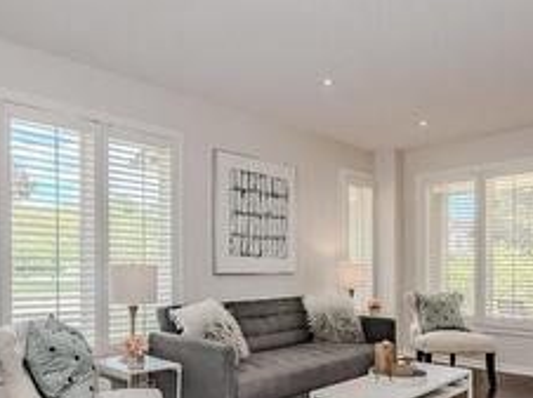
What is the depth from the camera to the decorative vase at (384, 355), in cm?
333.2
